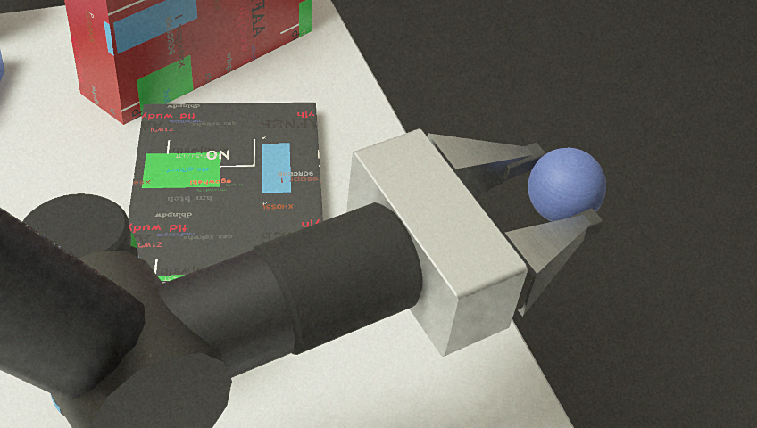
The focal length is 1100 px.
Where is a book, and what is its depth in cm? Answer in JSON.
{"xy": [221, 181], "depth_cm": 80.3}
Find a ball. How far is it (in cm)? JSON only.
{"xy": [566, 184], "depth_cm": 54.7}
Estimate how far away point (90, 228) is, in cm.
58.1
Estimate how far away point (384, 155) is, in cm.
53.4
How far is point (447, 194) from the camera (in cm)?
52.1
